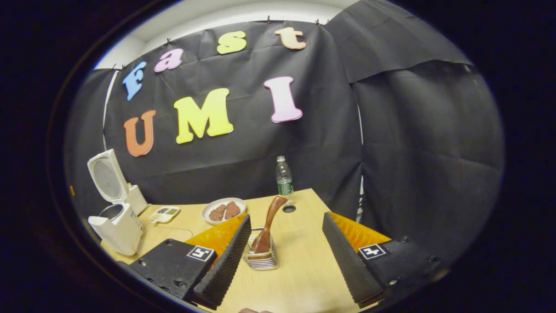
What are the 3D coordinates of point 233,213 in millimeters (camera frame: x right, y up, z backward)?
(-188, -270, -557)

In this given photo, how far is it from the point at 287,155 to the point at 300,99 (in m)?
0.364

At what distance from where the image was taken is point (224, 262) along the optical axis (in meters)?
0.064

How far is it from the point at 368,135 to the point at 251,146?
0.675 meters

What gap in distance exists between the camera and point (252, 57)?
0.717 m

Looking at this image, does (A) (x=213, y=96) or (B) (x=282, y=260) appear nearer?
(B) (x=282, y=260)

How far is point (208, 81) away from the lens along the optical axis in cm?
70.9

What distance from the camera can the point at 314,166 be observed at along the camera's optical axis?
83.0 cm

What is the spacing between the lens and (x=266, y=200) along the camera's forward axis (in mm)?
677

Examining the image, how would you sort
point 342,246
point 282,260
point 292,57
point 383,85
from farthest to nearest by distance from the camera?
point 292,57 > point 383,85 > point 282,260 > point 342,246

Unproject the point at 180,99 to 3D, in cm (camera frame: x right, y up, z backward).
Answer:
(-59.8, 39.6, -69.4)

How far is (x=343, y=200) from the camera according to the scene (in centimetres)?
89.9

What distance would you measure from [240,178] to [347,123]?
2.403 ft

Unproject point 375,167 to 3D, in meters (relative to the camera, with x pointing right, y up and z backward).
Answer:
(0.574, -0.071, -0.733)

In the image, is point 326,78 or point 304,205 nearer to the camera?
point 304,205

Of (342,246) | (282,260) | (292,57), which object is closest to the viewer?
(342,246)

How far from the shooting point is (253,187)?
811 mm

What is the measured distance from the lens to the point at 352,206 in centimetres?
91.6

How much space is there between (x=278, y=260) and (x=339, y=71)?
1099 millimetres

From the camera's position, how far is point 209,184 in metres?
0.775

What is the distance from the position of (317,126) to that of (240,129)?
1.406ft

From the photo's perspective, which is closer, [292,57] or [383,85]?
[383,85]

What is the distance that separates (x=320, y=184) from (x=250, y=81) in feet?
2.659
